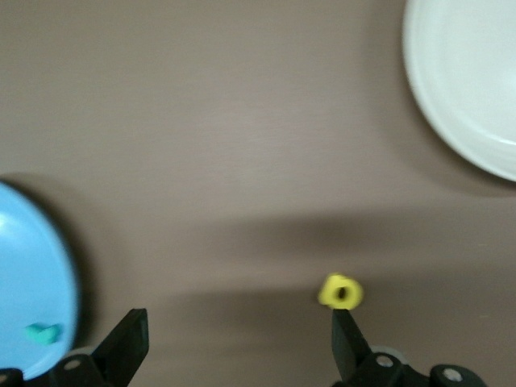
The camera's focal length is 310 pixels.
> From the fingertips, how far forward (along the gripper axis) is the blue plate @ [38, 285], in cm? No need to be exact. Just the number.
9
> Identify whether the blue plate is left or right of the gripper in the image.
left
